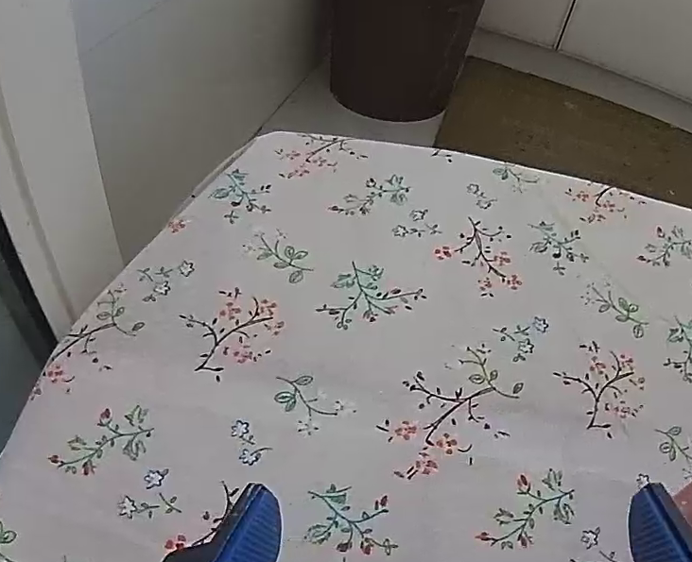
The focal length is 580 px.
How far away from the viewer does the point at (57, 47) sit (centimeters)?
About 24.1 cm.

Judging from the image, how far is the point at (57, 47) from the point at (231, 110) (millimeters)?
~523 mm

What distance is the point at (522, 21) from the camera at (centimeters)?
About 97.9 cm.

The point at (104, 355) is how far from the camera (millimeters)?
Its depth is about 291 mm.

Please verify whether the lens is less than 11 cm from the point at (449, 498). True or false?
False

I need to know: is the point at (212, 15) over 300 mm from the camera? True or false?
True

